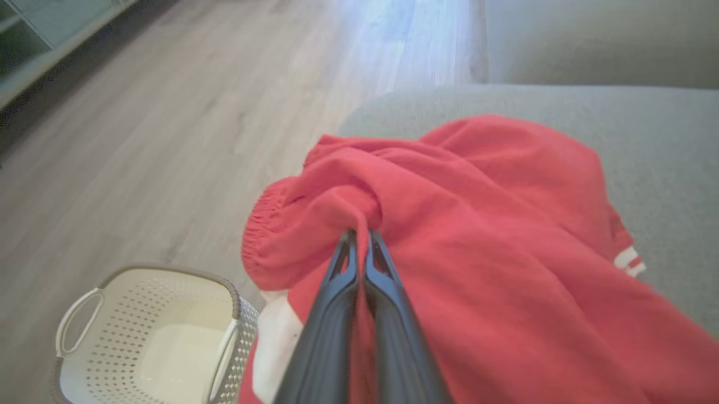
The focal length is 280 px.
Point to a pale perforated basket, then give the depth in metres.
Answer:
[163,273], 0.498 metres

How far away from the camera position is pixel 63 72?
4.561 feet

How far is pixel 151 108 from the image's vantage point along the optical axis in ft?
3.525

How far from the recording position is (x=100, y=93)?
3.918ft

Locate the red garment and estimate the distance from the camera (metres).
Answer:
(477, 224), 0.096 metres

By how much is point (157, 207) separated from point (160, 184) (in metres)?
0.092

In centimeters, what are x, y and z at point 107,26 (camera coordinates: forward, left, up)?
(158.9, 156.0, 116.1)

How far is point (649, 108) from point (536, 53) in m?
0.259

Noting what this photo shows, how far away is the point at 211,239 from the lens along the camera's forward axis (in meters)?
0.712

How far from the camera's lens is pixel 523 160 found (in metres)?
0.125

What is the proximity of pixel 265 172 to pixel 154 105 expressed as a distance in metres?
0.694

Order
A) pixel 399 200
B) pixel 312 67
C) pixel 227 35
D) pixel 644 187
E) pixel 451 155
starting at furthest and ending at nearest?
pixel 227 35, pixel 312 67, pixel 644 187, pixel 451 155, pixel 399 200

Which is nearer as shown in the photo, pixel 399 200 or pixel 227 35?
pixel 399 200

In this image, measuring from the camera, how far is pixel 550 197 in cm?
11.9

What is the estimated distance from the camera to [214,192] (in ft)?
2.618

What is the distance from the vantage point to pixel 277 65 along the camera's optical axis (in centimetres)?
108.8

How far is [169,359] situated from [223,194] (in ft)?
1.416

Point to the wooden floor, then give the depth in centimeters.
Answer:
(168, 139), 95.2 centimeters

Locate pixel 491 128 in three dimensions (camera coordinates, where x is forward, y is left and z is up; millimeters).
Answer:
(136, -66, 43)

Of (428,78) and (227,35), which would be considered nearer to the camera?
(428,78)
